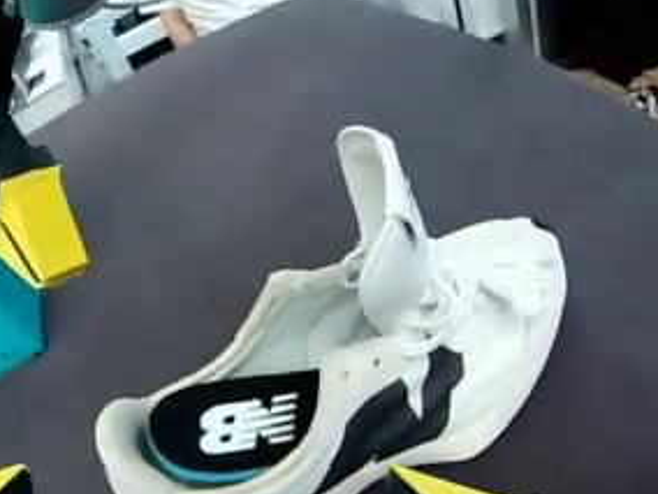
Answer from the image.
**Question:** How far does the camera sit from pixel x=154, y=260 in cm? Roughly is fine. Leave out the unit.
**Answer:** 44

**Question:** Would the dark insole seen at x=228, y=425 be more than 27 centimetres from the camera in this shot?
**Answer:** no

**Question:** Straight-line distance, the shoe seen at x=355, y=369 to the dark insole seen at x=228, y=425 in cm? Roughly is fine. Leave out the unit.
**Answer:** 7

